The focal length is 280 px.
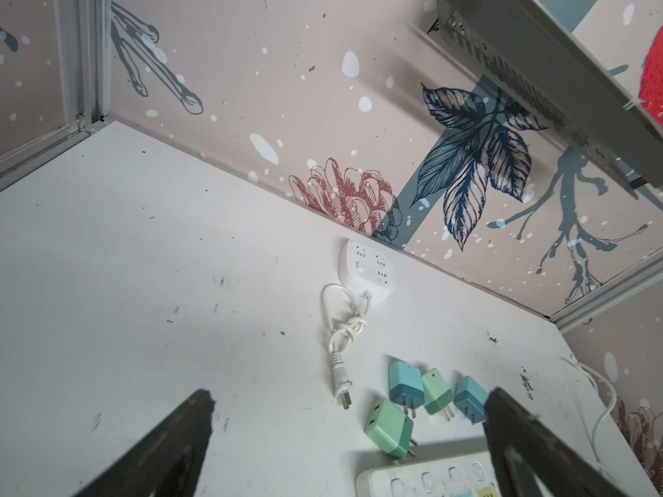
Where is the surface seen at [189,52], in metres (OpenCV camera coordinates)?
(-0.217, -0.282, 0.436)

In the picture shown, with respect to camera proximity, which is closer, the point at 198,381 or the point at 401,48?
the point at 198,381

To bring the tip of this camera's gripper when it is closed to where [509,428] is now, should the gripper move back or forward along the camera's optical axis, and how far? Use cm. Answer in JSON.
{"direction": "back", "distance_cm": 1.7}

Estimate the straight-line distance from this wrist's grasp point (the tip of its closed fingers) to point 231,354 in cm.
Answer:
25.5

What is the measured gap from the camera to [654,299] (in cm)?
63.9

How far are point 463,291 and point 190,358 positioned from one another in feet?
1.869

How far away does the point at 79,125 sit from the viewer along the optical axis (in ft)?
1.522

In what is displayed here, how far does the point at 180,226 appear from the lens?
15.32 inches

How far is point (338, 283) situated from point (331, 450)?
21.9 centimetres

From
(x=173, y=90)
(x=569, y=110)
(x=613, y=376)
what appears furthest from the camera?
(x=613, y=376)

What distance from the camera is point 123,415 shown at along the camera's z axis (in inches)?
9.66

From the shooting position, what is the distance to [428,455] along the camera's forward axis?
1.131 feet

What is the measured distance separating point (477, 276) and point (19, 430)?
79.9cm

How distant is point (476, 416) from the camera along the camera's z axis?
0.402m

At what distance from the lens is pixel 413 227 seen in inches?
24.97

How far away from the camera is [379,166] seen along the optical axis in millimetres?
547

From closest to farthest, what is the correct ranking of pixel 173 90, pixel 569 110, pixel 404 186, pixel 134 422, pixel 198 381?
pixel 134 422, pixel 198 381, pixel 569 110, pixel 173 90, pixel 404 186

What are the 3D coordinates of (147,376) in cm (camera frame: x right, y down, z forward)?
(-16.8, 11.0, 26.9)

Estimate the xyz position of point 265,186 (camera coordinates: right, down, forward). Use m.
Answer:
(-0.133, -0.117, 0.573)

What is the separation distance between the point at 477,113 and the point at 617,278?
0.622 meters

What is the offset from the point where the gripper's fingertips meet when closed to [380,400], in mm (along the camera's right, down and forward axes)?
(56, 124, 247)

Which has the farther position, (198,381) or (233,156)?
(233,156)

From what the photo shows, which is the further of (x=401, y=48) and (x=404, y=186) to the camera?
(x=404, y=186)

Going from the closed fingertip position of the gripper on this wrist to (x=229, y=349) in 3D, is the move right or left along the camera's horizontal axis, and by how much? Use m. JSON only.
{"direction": "left", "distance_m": 0.116}

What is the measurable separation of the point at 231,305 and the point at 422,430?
0.289 metres

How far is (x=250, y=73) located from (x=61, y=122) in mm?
302

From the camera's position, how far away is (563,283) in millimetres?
734
